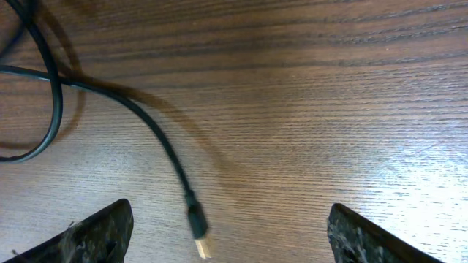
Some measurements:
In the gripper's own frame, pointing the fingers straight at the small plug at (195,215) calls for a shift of 1.1 inches left and 2.3 inches down.
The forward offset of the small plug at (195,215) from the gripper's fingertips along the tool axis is 2.4 inches.
